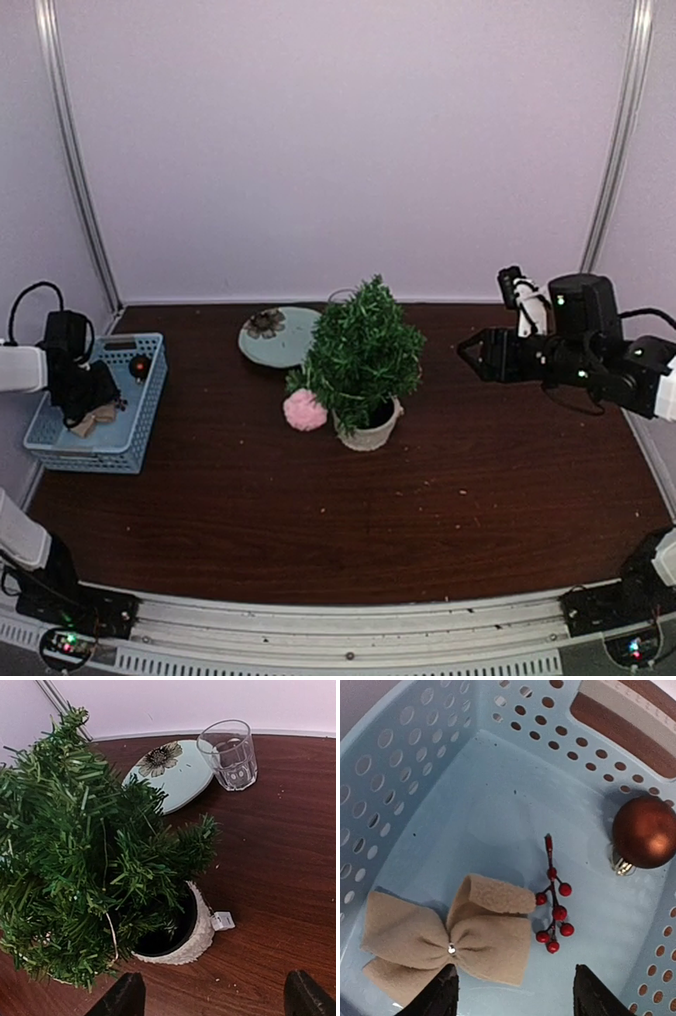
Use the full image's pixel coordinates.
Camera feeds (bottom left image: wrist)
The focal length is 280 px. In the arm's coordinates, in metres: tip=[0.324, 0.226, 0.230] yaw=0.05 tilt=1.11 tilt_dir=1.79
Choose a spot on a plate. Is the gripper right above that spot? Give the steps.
Plate: at (185, 781)
Spot straight below the gripper: (283, 1008)
Offset right in the picture ≈ -0.115 m
Offset up in the picture ≈ 0.368 m
Picture right, in the arm's axes = (cos(yaw), sin(yaw)) = (cos(0.05), sin(0.05)) = (0.999, 0.050)
Picture up, in the arm's axes = (-sin(yaw), cos(yaw)) = (-0.050, 0.999)
Move = offset right · picture right + offset up · picture up = -0.115 · (0.999, 0.050) + 0.368 · (-0.050, 0.999) = (-0.133, 0.362) m
New position = tip + move = (0.324, 0.226) + (-0.133, 0.362) = (0.191, 0.588) m
Distance to move = √((-0.133)² + 0.362²) = 0.386 m
Lined up (within 0.02 m)? 0.386 ≥ 0.02, so no
